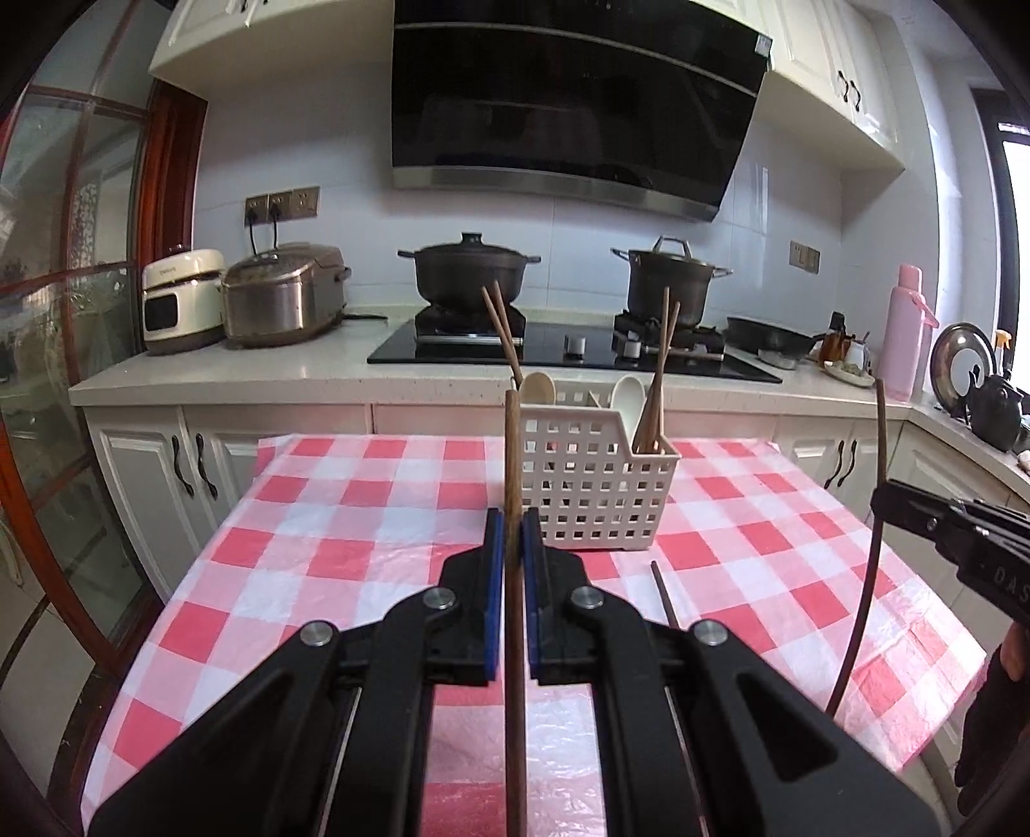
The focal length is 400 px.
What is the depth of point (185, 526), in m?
0.62
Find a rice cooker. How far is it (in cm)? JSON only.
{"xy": [187, 326], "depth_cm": 66.7}
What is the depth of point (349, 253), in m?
0.98
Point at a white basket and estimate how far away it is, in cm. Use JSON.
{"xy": [599, 495], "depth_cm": 33.4}
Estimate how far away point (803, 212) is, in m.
1.02
